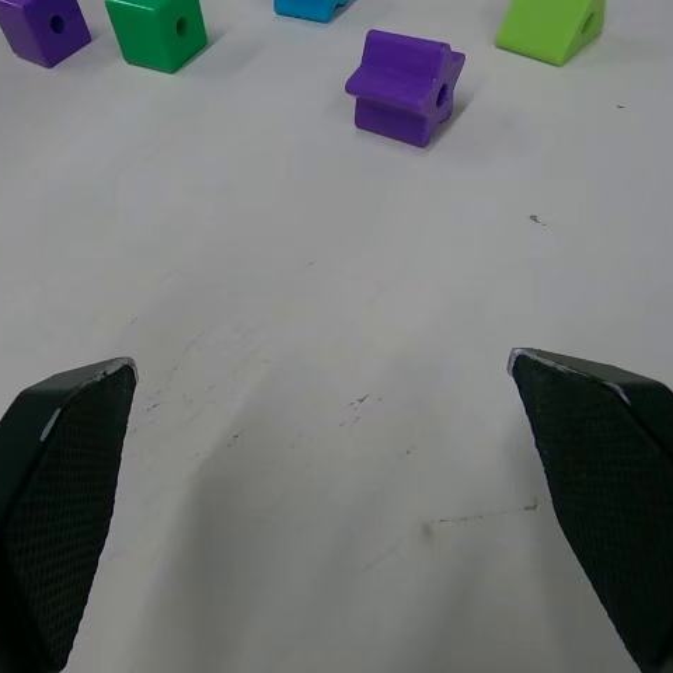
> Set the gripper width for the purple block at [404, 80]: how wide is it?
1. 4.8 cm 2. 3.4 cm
2
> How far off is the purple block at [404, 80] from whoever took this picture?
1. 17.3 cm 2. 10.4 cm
1
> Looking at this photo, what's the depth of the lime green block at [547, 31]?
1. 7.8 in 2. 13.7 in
1
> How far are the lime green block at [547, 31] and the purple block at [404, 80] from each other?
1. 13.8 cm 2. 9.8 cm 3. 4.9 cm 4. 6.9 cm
4
